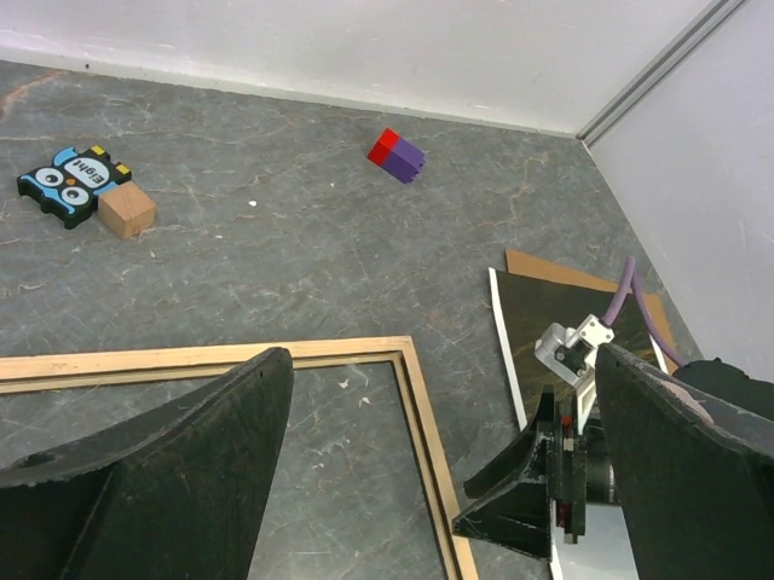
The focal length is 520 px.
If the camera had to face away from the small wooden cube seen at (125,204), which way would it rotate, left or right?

Right.

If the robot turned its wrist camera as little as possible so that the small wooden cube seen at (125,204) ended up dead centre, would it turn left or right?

Left.

